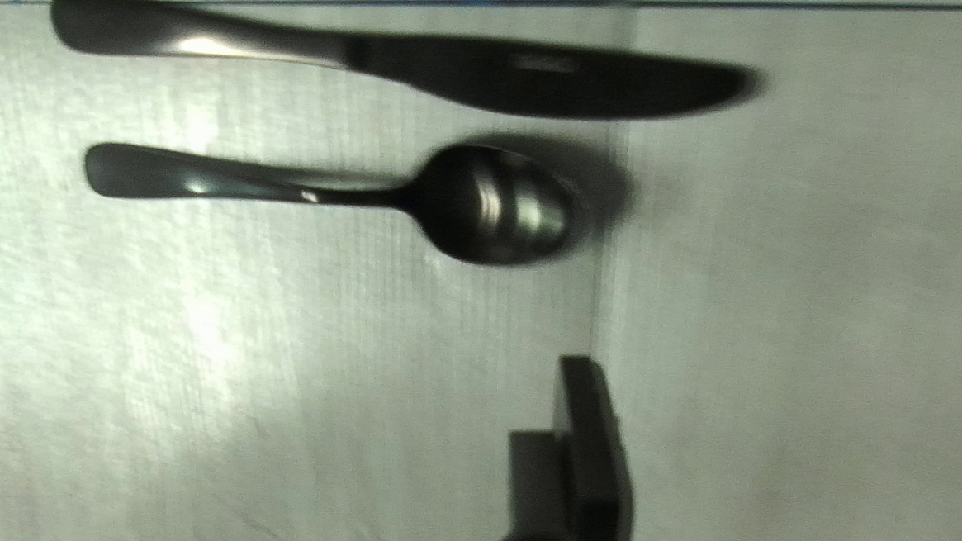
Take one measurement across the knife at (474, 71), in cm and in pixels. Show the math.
Actual size ≈ 23.3 cm
Opposite edges: (52, 20), (727, 102)
Apparent size = √((727 - 52)² + (102 - 20)²) = 680 px
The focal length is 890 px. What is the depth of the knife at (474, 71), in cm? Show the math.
Distance from the camera = focal length × actual size / apparent size = 890 × 23.3 / 680 = 30.5 cm
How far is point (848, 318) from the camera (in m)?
0.29
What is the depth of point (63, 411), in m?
0.39
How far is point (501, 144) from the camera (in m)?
0.29
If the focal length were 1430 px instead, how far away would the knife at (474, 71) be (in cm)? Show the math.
Distance from the camera = focal length × actual size / apparent size = 1430 × 23.3 / 680 = 49.0 cm
